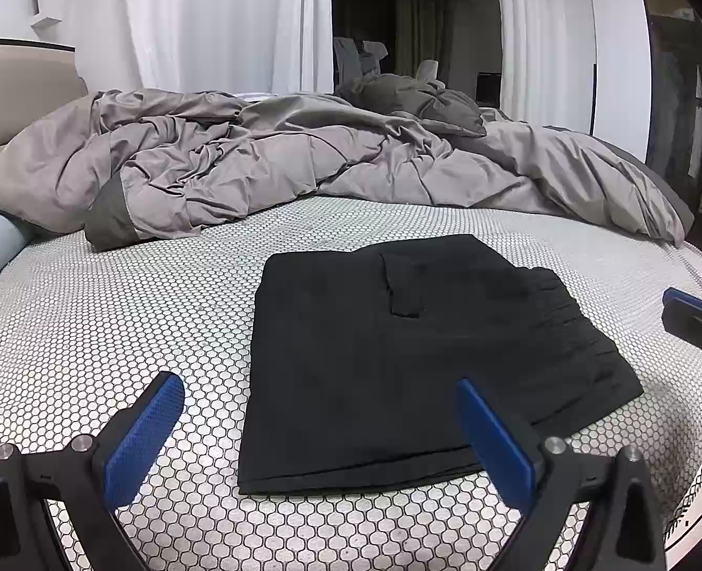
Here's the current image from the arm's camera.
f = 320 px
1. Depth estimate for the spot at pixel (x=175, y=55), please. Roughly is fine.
Approx. 133 centimeters
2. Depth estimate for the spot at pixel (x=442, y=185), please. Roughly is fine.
Approx. 78 centimeters
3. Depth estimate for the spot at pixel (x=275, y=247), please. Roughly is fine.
Approx. 57 centimeters
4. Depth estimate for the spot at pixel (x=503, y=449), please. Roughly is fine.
Approx. 8 centimeters
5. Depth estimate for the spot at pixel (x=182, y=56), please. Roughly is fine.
Approx. 137 centimeters
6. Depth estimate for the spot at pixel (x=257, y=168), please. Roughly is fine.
Approx. 72 centimeters
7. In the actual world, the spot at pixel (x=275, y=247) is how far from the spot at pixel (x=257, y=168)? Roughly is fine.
Approx. 27 centimeters
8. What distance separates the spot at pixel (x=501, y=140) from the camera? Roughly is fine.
Approx. 78 centimeters
